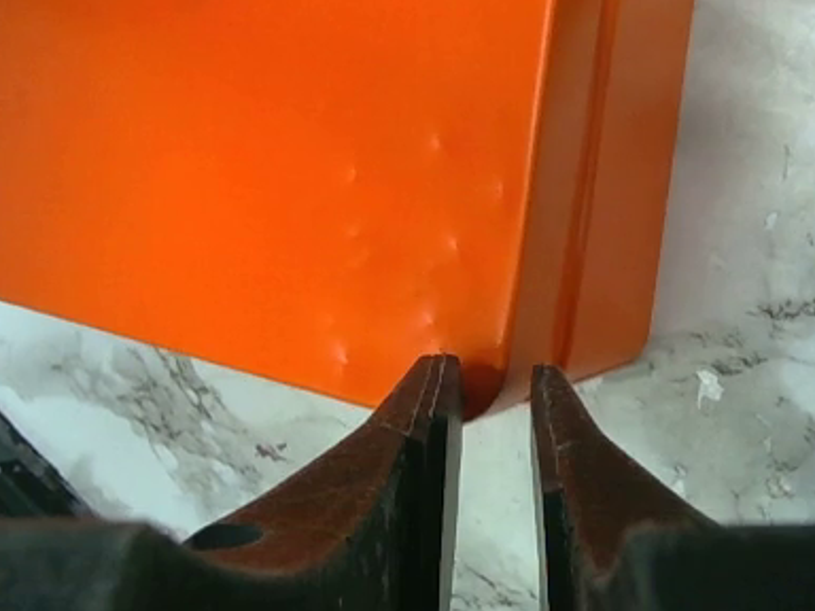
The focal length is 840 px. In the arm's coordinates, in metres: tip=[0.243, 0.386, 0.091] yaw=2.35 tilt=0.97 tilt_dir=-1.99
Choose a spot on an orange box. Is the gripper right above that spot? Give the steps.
Orange box: pixel (304, 47)
Where the gripper would land: (498, 386)
Offset right in the image ~ -0.041 m
Offset up in the image ~ 0.066 m
Image right, in the arm's axes = (cos(yaw), sin(yaw)) = (cos(2.35), sin(2.35)) = (-0.703, 0.711)
Image up, in the arm's axes = (-sin(yaw), cos(yaw)) = (-0.711, -0.703)
Move = offset right * image right + offset up * image up = -0.041 * (-0.703, 0.711) + 0.066 * (-0.711, -0.703) = (-0.018, -0.076) m
Goal = tip + move = (0.243, 0.386) + (-0.018, -0.076) = (0.225, 0.310) m
Length of the move = sqrt((-0.018)**2 + (-0.076)**2) = 0.078 m
Lined up (within 0.02 m)? 0.078 >= 0.02, so no
